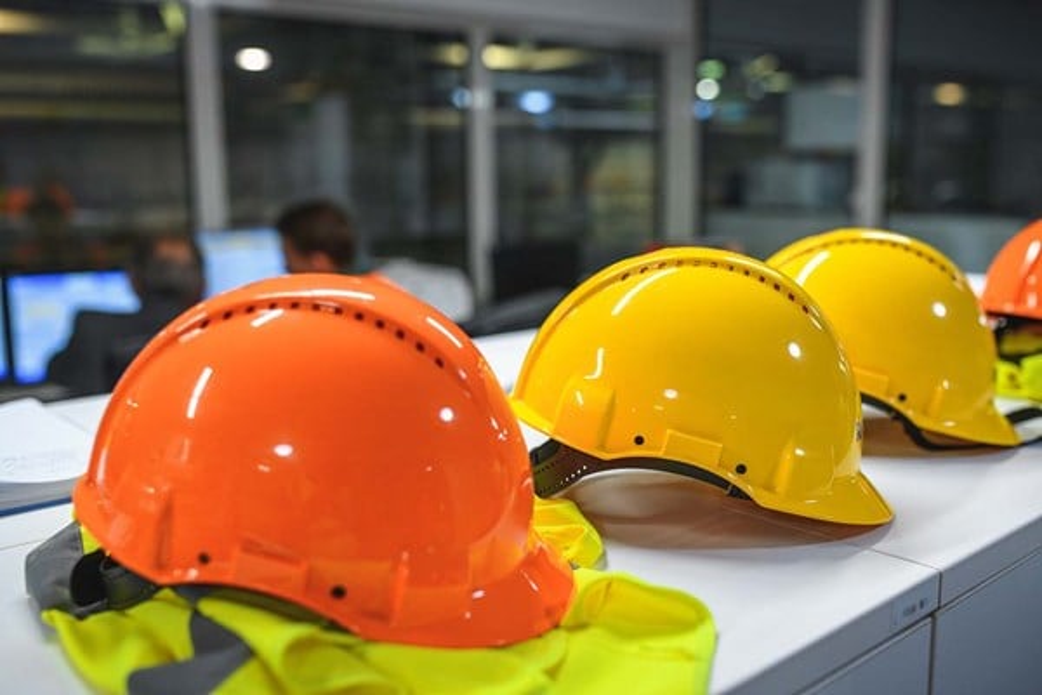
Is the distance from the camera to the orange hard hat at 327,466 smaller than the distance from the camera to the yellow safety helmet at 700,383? yes
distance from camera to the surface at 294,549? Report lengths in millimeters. 873
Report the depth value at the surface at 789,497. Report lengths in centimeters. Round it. 104
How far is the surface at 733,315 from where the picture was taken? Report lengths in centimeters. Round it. 105
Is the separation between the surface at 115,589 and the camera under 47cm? no
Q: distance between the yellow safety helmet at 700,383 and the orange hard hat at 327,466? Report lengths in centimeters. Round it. 29
